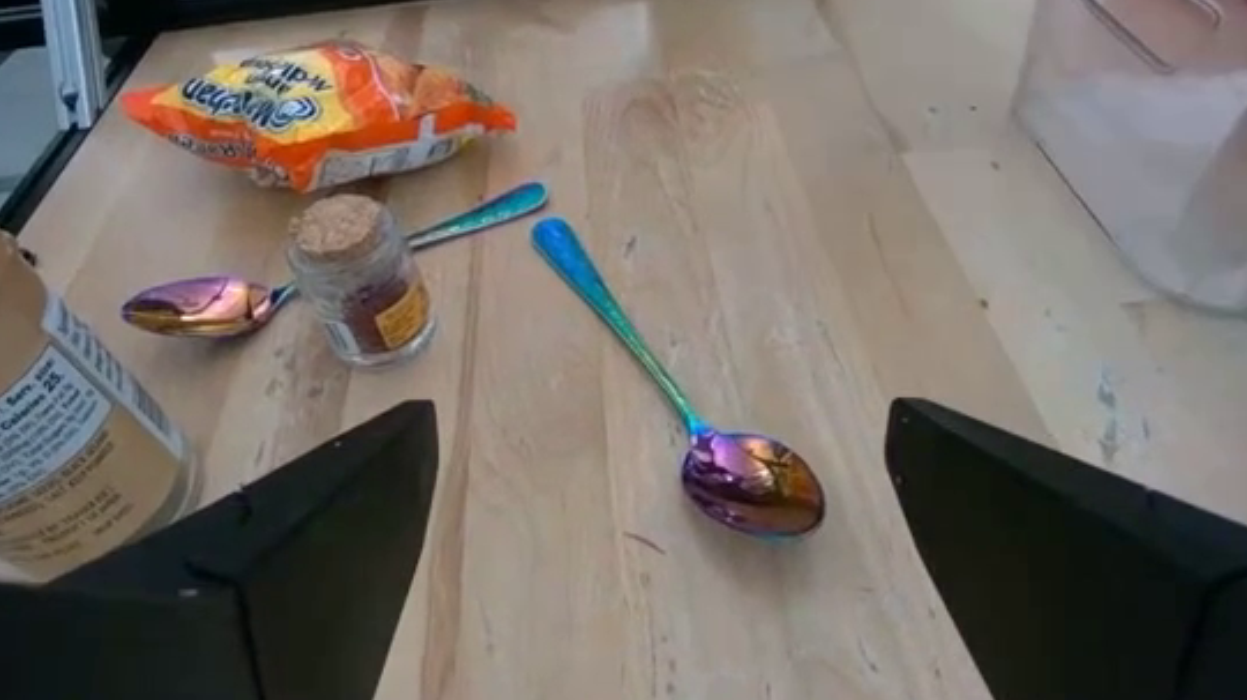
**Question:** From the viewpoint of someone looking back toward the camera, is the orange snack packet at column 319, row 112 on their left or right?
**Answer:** right

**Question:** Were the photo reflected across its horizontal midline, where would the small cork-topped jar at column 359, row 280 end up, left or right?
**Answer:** left

